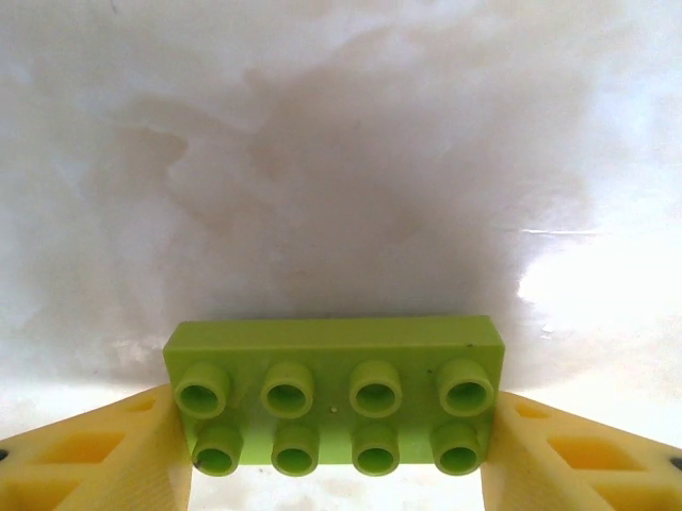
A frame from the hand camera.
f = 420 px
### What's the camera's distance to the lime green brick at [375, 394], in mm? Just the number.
80

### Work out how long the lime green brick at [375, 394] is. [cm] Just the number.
6.0

